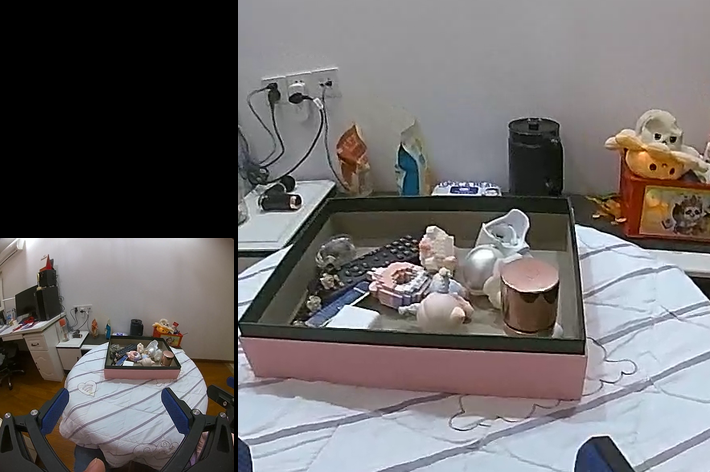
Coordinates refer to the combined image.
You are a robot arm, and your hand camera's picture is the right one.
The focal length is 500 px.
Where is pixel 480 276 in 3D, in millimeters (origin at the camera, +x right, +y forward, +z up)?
(6, 452, -36)

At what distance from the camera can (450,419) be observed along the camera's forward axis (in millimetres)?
349

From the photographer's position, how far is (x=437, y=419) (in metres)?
0.351

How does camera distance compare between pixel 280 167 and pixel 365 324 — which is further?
pixel 280 167

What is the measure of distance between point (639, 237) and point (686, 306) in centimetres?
75.6

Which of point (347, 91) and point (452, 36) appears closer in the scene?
point (452, 36)

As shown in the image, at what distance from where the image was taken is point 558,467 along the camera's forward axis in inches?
12.07

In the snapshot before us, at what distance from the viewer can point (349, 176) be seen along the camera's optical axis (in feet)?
4.408

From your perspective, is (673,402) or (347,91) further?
(347,91)

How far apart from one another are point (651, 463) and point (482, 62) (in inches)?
45.10

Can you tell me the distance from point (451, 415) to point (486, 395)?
33mm

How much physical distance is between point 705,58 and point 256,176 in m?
1.359

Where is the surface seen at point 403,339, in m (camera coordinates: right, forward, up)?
(-0.051, 0.355, -0.076)

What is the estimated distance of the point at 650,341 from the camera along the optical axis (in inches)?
16.18

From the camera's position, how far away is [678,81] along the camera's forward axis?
3.972 feet

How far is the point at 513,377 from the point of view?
35.9cm

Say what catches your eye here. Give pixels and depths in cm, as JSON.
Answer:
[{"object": "pink jar", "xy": [530, 299], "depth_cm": 36.6}, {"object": "tray", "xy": [414, 363], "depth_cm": 36.4}]

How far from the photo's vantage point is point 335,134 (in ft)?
4.600
